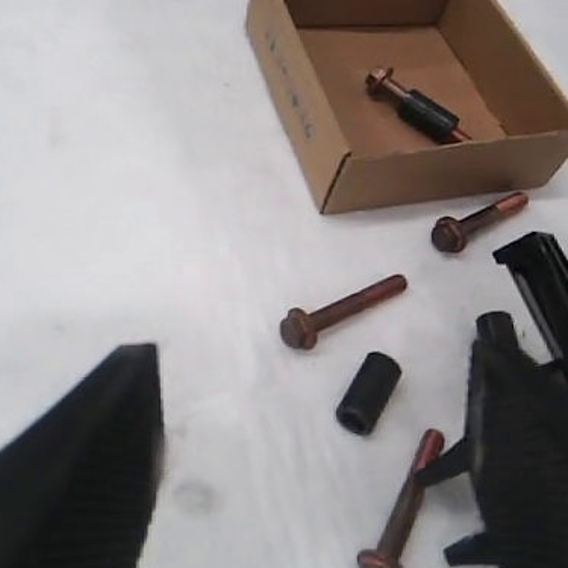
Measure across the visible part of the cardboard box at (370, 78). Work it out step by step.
Real span ≈ 16.0 cm
Opposite edges: (270, 92), (537, 57)
Apparent span = √((537 - 270)² + (92 - 57)²) = 269 px
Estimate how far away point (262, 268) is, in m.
0.37
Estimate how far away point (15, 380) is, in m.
0.31
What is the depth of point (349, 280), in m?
0.38
